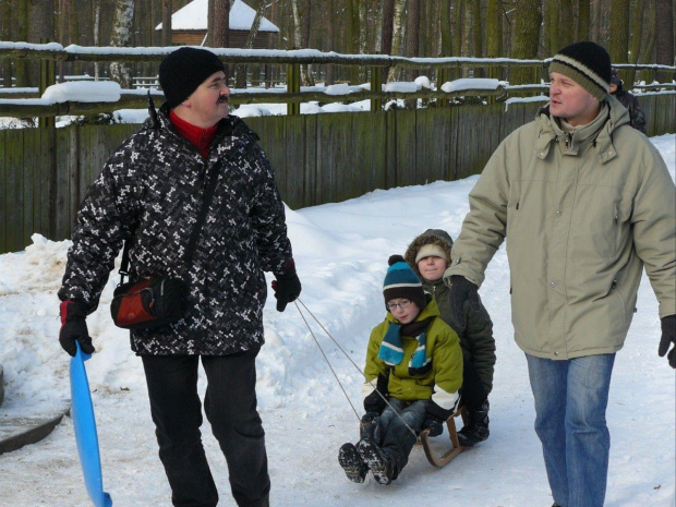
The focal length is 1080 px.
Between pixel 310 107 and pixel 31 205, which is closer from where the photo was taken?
pixel 31 205

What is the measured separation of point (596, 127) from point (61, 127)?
5813 mm

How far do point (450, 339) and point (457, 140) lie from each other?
36.3ft

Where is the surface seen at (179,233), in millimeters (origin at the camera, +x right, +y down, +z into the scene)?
(-528, -65, 3611)

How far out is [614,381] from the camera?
6.51 metres

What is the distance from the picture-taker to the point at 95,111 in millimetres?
8688

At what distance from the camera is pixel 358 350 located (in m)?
7.20

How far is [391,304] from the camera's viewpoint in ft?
16.2

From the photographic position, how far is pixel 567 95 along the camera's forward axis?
3.74m

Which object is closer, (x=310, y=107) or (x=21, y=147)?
(x=21, y=147)

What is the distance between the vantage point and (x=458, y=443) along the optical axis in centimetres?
524

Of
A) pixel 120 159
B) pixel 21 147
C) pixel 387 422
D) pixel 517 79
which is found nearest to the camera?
pixel 120 159

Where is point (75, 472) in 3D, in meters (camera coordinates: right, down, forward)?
(-1.16, 0.97, 4.80)

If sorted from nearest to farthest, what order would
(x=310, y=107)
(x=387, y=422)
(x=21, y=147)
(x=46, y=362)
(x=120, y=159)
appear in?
(x=120, y=159) → (x=387, y=422) → (x=46, y=362) → (x=21, y=147) → (x=310, y=107)

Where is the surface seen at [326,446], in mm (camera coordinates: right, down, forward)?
(-56, 947, 5320)

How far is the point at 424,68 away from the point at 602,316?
1116cm

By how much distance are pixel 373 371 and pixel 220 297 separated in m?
1.58

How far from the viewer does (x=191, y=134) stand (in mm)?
3680

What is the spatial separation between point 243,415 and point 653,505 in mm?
1757

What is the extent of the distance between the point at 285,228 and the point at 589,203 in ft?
3.58

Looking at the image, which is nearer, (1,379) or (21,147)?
(1,379)

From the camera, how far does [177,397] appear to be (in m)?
3.79

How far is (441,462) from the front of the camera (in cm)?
500
